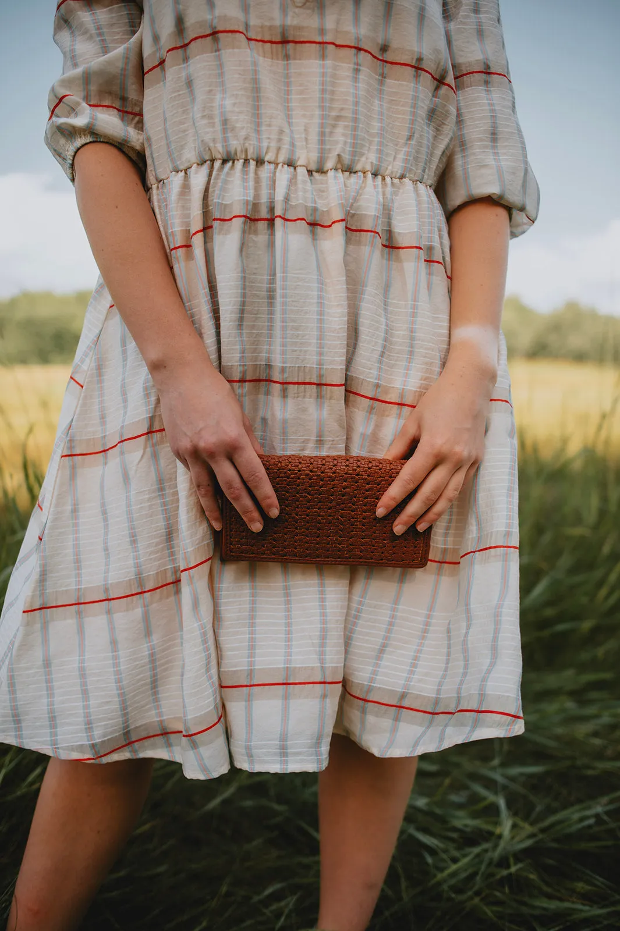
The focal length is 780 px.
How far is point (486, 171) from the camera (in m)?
0.81
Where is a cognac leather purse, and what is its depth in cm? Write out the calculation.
Position in the image: (326, 515)
Opposite edges: (222, 515), (430, 528)
Span in pixels = √((430 - 222)² + (528 - 515)²) = 208 px
True span ≈ 19.5 cm
Depth = focal length × true span / span in pixels = 780 × 19.5 / 208 = 73.1 cm
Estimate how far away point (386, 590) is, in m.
0.77
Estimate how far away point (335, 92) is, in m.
0.74
